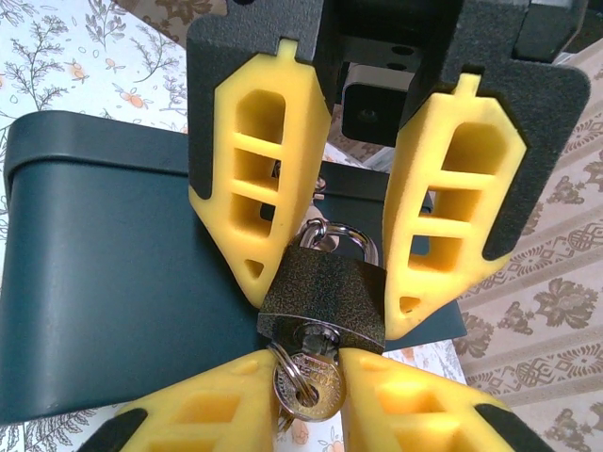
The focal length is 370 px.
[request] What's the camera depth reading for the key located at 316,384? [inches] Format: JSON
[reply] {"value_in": 3.2}
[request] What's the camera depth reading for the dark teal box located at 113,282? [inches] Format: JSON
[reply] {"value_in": 3.7}
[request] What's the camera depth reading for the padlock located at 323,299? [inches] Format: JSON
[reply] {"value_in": 3.5}
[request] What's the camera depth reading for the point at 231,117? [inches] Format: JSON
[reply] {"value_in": 3.0}
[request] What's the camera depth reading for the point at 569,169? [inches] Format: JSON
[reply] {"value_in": 20.5}
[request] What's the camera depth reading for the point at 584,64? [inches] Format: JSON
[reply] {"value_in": 21.4}
